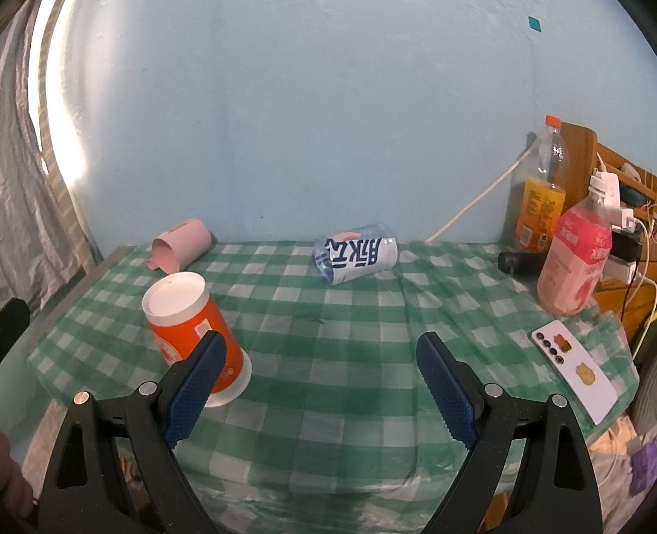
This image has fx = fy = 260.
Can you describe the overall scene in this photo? A table with a checked plastic cover stands against a pale blue wall, with several cups, drink bottles and a phone on it. Two dark gripper fingers reach in from the bottom of the view. A silvery curtain hangs on the left, and cables and wooden furniture are on the right.
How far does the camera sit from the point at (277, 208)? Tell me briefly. Around 18.2 inches.
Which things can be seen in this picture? There are three cups, two drink bottles, a phone, a checked table cover, a curtain, some cables and a pair of gripper fingers.
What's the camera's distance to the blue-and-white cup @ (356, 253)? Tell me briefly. Roughly 13.4 inches.
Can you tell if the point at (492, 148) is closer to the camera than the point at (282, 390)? Nope
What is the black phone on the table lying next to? The phone on the table is white rather than black, and it lies near a bottle with a pink label.
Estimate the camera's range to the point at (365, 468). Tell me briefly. 6.3 inches.
